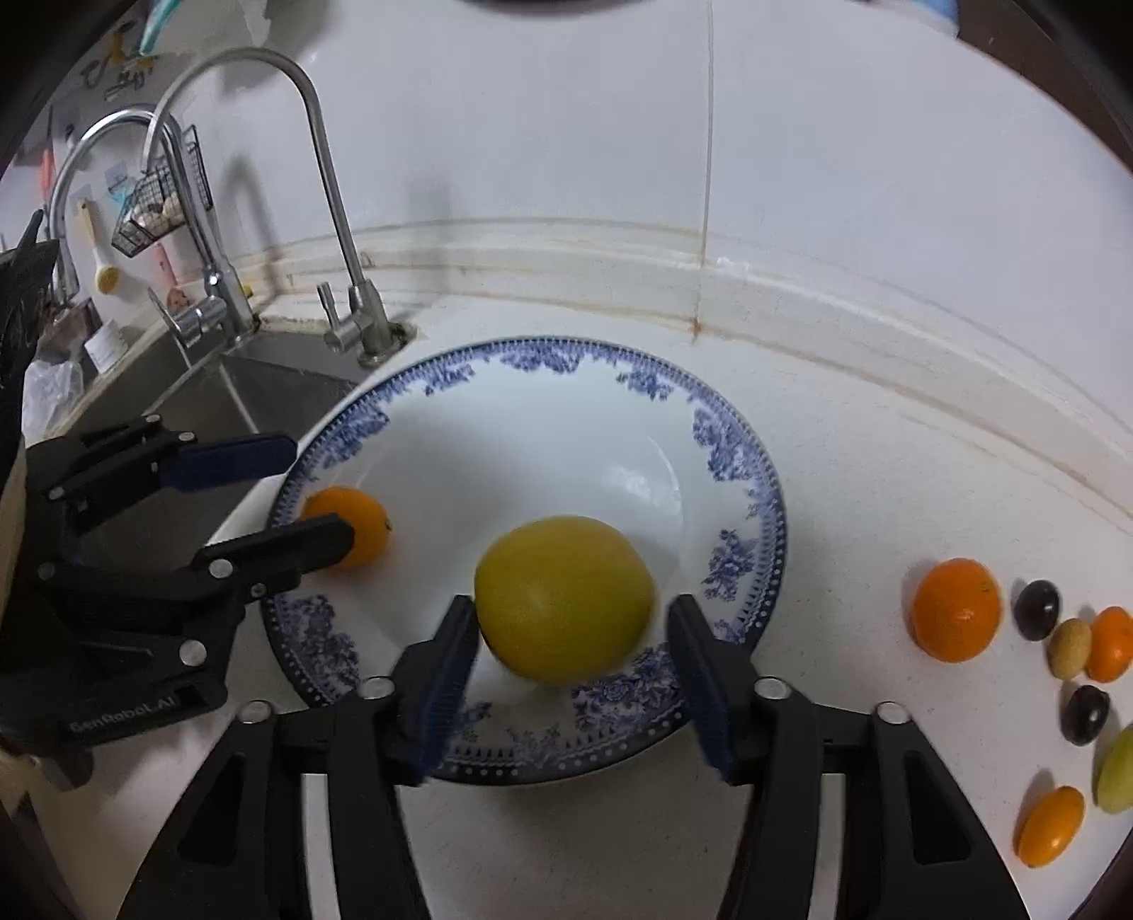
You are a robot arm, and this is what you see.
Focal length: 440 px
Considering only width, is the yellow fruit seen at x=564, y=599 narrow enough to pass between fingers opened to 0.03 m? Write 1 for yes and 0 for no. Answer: 0
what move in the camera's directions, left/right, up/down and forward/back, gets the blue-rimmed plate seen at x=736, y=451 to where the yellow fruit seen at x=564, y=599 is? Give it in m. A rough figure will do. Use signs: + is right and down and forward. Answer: (-0.07, 0.04, -0.09)
